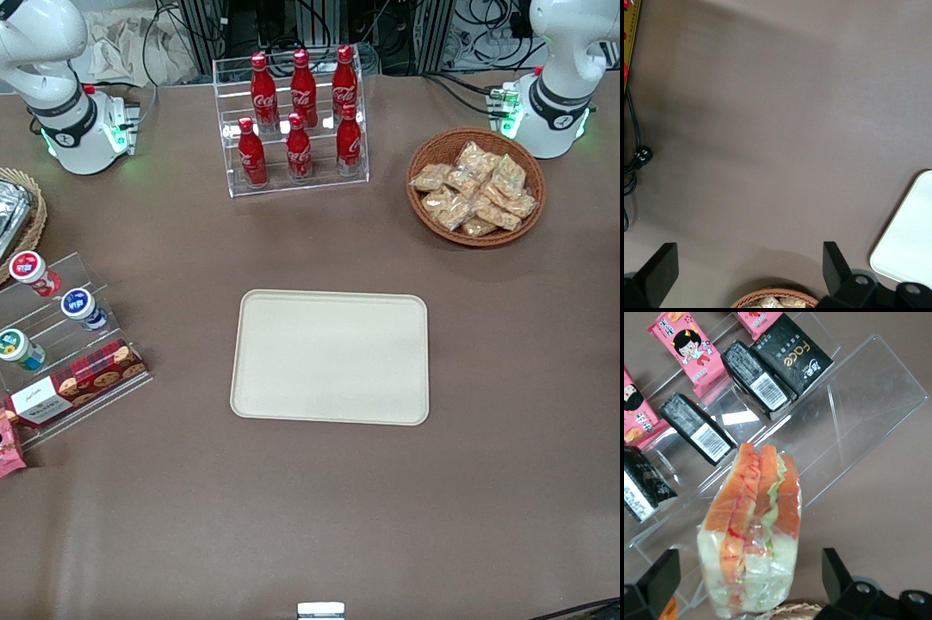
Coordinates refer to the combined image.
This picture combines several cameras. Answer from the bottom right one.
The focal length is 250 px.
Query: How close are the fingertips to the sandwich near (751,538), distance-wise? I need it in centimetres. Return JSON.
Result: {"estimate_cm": 4.4}
